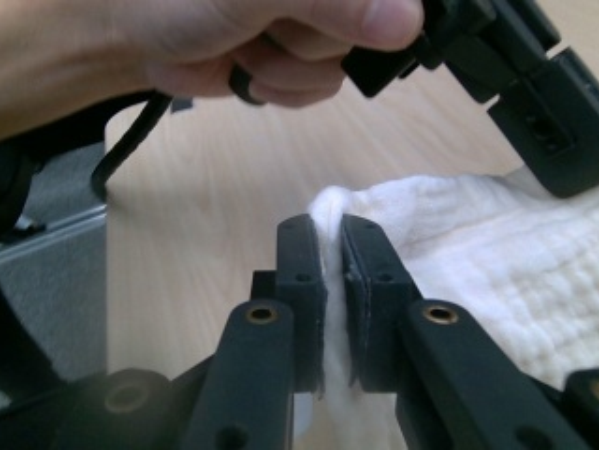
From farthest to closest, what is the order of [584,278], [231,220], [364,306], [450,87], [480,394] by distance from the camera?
[450,87] > [231,220] > [584,278] > [364,306] > [480,394]

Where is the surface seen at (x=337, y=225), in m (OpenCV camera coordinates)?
(0.010, 0.000, 0.102)

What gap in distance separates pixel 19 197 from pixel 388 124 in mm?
263

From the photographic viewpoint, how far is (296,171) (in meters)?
0.291

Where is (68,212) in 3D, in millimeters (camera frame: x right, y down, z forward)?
(-734, -39, 1268)

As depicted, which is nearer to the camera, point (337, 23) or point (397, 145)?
point (337, 23)

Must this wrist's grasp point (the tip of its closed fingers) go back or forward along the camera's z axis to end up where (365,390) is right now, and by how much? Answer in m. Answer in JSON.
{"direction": "back", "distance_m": 0.035}

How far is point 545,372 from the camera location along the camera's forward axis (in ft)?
0.297

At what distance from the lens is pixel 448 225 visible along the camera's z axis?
0.371ft

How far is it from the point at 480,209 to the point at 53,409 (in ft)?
1.313

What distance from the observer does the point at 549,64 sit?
0.384 feet

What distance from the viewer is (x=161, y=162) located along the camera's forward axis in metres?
0.321

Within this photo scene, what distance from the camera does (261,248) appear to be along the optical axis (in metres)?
0.249

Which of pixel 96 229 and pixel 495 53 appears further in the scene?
pixel 96 229

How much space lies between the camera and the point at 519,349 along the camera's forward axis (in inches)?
3.61

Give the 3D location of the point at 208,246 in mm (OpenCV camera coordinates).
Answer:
(-57, 14, 256)

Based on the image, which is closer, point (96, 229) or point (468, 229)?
point (468, 229)

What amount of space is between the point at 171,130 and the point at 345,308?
11.99 inches

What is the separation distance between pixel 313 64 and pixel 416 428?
13.5 centimetres

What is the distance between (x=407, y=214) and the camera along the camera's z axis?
4.38 inches

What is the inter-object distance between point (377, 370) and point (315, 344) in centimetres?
1.2

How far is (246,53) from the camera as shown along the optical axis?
16.2 centimetres

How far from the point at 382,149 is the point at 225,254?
0.135m

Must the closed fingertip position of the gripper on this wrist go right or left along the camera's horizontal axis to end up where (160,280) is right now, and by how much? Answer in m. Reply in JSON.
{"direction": "left", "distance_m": 0.090}

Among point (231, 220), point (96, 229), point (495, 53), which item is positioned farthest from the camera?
point (96, 229)

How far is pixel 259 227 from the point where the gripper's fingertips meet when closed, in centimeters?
15.1

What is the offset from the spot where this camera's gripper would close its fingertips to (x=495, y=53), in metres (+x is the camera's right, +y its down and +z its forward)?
(0.051, -0.056, 0.006)
